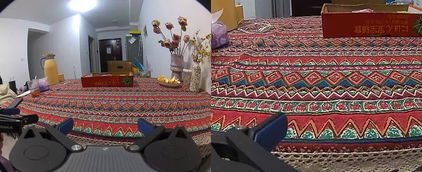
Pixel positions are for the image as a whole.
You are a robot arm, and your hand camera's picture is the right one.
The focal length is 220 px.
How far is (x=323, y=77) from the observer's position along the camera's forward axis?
370 mm

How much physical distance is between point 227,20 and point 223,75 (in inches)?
17.47

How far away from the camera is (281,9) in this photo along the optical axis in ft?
14.307

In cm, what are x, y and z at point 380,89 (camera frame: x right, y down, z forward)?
(9.7, 0.6, 31.9)

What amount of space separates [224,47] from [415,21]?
1.779ft

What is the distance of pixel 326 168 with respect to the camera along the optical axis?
0.217 metres

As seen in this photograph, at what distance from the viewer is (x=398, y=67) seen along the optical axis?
0.385 metres

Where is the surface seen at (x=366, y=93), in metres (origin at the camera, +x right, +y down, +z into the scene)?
(0.072, 0.011, 0.313)

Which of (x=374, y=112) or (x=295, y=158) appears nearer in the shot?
(x=295, y=158)

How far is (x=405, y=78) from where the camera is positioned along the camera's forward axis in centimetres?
34.3

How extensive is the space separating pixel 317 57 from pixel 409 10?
0.485 meters

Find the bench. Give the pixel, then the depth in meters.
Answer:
(359, 70), 0.385 meters

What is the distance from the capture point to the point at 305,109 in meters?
0.288

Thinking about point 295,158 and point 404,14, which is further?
point 404,14

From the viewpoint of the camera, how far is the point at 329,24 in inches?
22.53

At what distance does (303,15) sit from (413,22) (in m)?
4.726

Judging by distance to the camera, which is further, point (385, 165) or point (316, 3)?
point (316, 3)

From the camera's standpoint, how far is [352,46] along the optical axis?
0.514m
